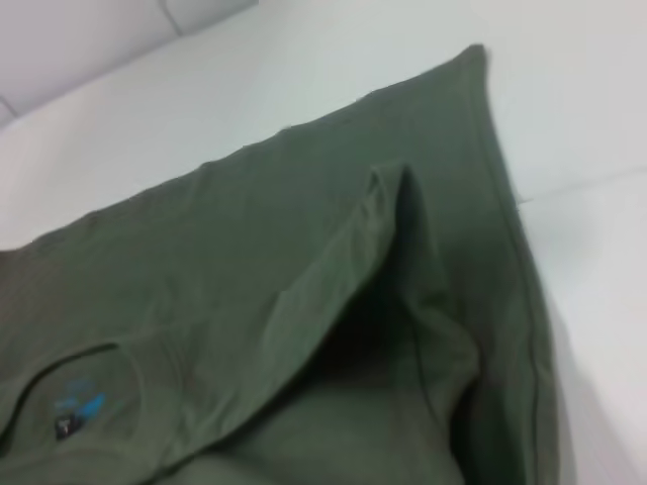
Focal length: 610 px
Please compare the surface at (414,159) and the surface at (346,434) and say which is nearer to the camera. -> the surface at (346,434)
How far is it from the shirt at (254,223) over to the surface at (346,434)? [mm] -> approximately 216 mm
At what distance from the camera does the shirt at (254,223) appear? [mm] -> approximately 453 mm
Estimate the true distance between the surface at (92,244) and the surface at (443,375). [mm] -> approximately 399 mm
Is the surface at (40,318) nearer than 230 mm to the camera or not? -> no
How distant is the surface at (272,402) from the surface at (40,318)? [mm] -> approximately 290 mm
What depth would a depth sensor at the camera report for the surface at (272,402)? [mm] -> approximately 307 mm
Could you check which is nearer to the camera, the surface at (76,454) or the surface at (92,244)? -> the surface at (76,454)
